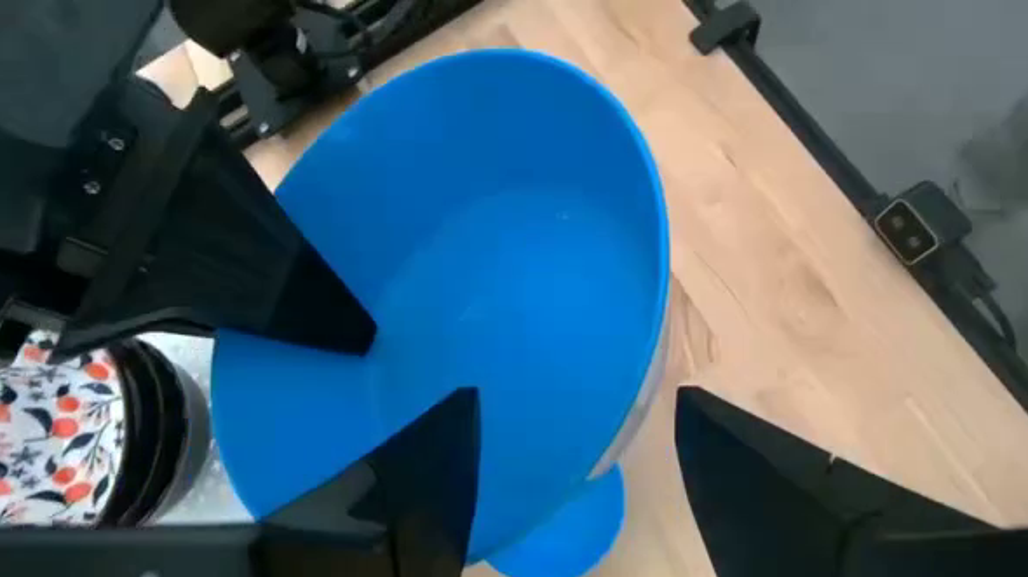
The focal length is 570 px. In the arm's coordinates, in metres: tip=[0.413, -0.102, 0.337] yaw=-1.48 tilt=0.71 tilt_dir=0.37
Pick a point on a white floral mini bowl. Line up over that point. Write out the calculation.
White floral mini bowl: pixel (47, 438)
Where the gripper would land: (604, 439)
Offset right in the image ≈ -0.340 m
Offset up in the image ≈ 0.025 m
Image right, in the arm's axes = (cos(yaw), sin(yaw)) = (cos(-1.48), sin(-1.48)) = (0.091, -0.996)
Image up, in the arm's axes = (-sin(yaw), cos(yaw)) = (0.996, 0.091)
Move = offset right × image right + offset up × image up = -0.340 × (0.091, -0.996) + 0.025 × (0.996, 0.091) = (-0.006, 0.341) m
Goal = tip + move = (0.413, -0.102) + (-0.006, 0.341) = (0.407, 0.239) m
Length of the move = √((-0.006)² + 0.341²) = 0.341 m
Lined up before the move (within 0.02 m)? 0.341 ≥ 0.02, so no
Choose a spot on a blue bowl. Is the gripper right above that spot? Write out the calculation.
Blue bowl: pixel (469, 197)
Where the gripper would land: (604, 439)
Offset right in the image ≈ -0.038 m
Offset up in the image ≈ 0.076 m
Image right, in the arm's axes = (cos(yaw), sin(yaw)) = (cos(-1.48), sin(-1.48)) = (0.091, -0.996)
Image up, in the arm's axes = (-sin(yaw), cos(yaw)) = (0.996, 0.091)
Move = offset right × image right + offset up × image up = -0.038 × (0.091, -0.996) + 0.076 × (0.996, 0.091) = (0.072, 0.045) m
Goal = tip + move = (0.413, -0.102) + (0.072, 0.045) = (0.485, -0.057) m
Length of the move = √(0.072² + 0.045²) = 0.085 m
Lined up (within 0.02 m)? 0.085 ≥ 0.02, so no
